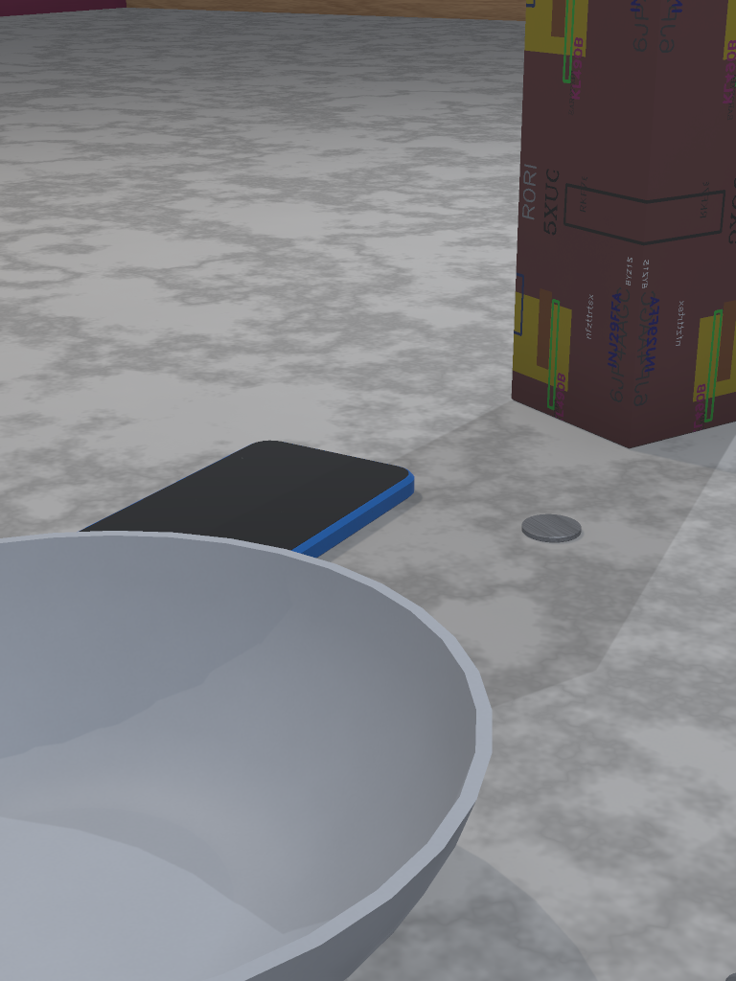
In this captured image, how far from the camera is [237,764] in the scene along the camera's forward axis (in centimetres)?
32.3

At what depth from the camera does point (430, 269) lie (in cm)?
83.2

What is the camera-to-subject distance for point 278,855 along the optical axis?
299 mm

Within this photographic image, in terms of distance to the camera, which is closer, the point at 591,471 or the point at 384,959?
the point at 384,959

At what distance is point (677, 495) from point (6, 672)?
260 mm

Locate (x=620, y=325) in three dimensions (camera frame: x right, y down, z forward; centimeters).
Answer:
(9.6, -6.3, 53.4)

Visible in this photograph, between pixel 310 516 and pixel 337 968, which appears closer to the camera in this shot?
pixel 337 968

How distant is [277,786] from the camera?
0.32 metres

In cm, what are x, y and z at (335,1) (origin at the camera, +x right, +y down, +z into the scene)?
(-7.4, -112.1, 320.5)

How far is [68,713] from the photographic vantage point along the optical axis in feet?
1.10

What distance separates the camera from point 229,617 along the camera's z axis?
0.34m

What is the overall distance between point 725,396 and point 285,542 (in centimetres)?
21.8

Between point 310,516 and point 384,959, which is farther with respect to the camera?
point 310,516

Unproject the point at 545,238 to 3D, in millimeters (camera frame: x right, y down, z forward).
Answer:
(71, -101, 561)

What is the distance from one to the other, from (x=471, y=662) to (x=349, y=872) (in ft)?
0.16

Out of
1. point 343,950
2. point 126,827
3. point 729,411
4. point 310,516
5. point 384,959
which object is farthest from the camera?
point 729,411

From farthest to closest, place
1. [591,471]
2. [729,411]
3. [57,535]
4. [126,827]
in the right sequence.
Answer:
1. [729,411]
2. [591,471]
3. [57,535]
4. [126,827]

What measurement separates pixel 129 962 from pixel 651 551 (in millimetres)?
243

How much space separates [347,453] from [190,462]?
6.1 centimetres

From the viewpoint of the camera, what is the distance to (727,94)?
0.51 m

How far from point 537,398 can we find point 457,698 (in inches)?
12.62

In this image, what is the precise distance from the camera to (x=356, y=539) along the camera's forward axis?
1.529ft

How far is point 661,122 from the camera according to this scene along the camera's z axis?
0.50m
